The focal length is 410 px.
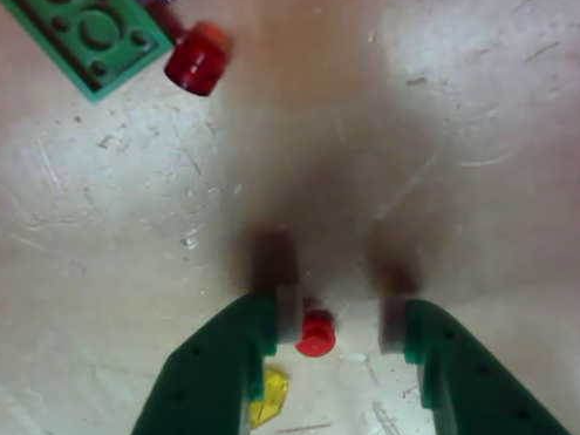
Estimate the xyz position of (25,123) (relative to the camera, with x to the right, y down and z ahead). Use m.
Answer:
(-0.031, -0.011, 0.049)

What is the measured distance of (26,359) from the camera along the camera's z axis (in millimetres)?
66

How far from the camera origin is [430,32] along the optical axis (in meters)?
0.045

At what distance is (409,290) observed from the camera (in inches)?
2.42

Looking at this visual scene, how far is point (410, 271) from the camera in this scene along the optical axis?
6.0 centimetres

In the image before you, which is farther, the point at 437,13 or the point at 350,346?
the point at 350,346

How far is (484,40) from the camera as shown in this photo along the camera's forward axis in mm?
45

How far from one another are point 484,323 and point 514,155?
2.8 cm

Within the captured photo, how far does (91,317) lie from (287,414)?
36 millimetres

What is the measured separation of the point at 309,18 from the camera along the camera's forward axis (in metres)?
0.044

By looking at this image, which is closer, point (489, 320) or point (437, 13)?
point (437, 13)

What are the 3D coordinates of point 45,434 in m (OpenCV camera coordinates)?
(-0.043, 0.038, 0.075)

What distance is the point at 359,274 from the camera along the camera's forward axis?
6.0cm

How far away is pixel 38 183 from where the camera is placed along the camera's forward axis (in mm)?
53

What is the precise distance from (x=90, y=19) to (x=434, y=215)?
1.85 inches

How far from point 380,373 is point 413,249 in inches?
0.96

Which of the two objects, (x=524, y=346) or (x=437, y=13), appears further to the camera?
(x=524, y=346)
